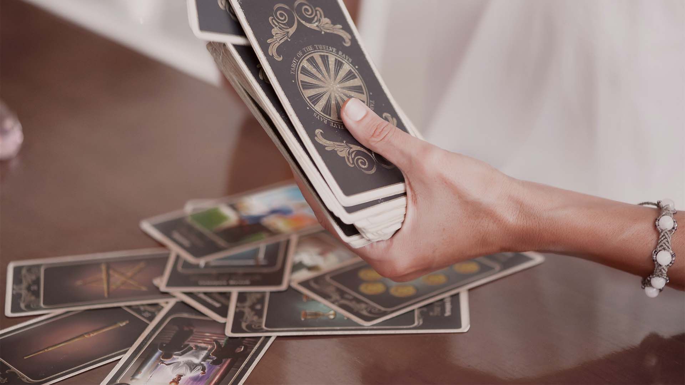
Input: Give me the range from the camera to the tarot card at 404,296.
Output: About 472 mm.
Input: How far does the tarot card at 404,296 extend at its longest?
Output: About 125 mm.
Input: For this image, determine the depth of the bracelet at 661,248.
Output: About 440 mm.
